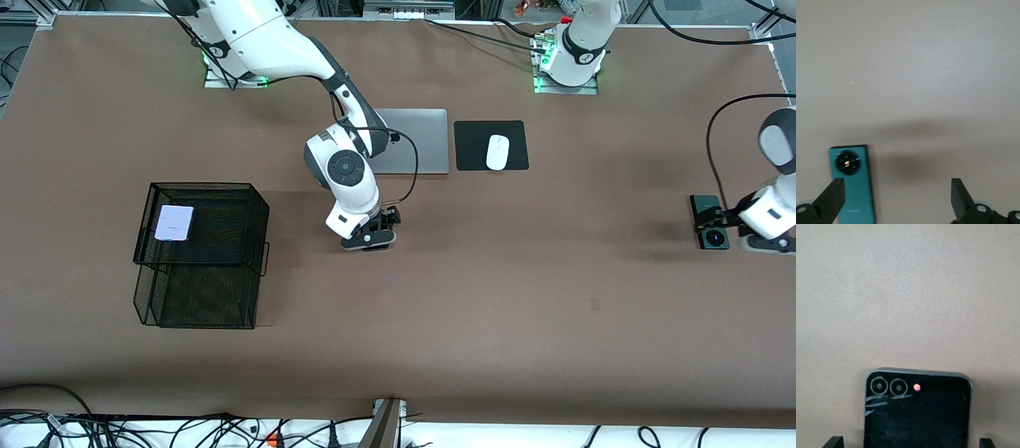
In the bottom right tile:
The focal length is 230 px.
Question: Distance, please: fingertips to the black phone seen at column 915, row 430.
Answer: 0.5 inches.

